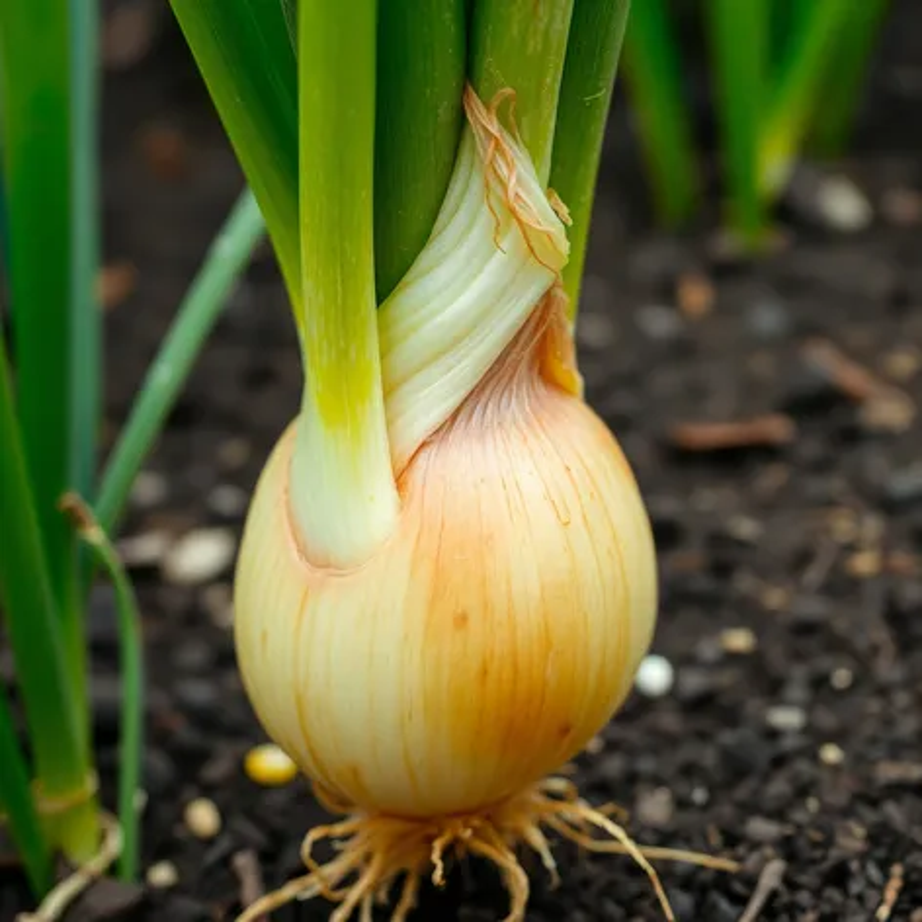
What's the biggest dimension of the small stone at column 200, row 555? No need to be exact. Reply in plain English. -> Somewhere around 2 centimeters.
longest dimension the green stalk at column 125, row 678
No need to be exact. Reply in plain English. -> Around 7 centimeters, longest side.
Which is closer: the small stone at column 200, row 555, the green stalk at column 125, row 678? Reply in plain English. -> It looks like the green stalk is nearer.
